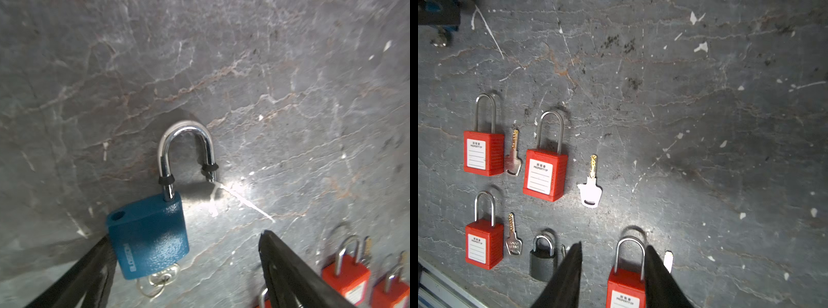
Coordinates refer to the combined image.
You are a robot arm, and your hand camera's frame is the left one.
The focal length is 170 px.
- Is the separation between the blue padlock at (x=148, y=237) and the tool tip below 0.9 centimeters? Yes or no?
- no
